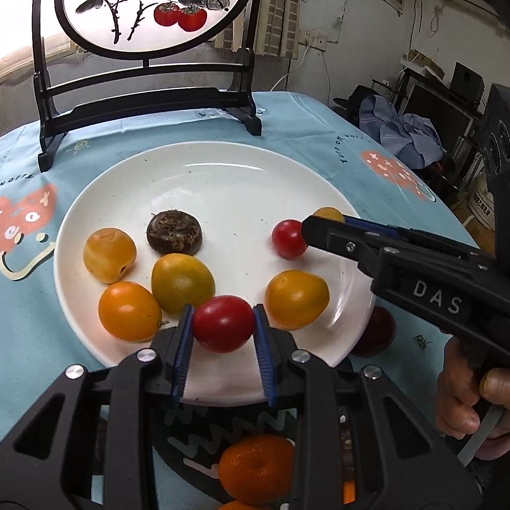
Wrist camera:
Q: Which of the black-framed painted screen or the red cherry tomato located at <222, 332> would a right-to-left scan of the image pass over second?
A: The black-framed painted screen
Q: If this photo were printed on thin paper and viewed from the front, which side would the black-framed painted screen be on, right or left?
A: Left
Q: If the centre marker had to be moved to sit on the dark red fruit located at <379, 329>, should the marker go left or right?
A: Right
Q: Relative to the black-framed painted screen, does the dark red fruit located at <379, 329> belong to the background or the foreground of the shot?
A: The foreground
Q: Would moving the dark red fruit located at <379, 329> leftward in the camera view bring it horizontally closer to the red cherry tomato located at <222, 332>?
A: Yes
